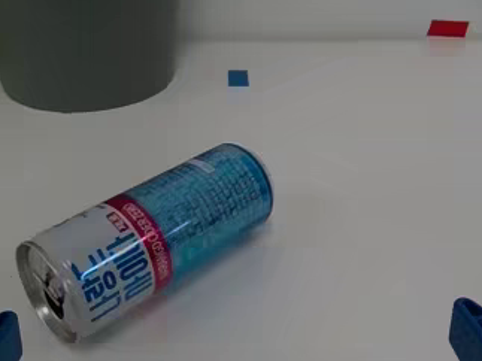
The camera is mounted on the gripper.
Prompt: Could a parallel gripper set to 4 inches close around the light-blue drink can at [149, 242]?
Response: Yes.

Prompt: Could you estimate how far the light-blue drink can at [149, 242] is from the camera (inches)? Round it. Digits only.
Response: 11

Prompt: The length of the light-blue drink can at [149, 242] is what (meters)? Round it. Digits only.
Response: 0.14

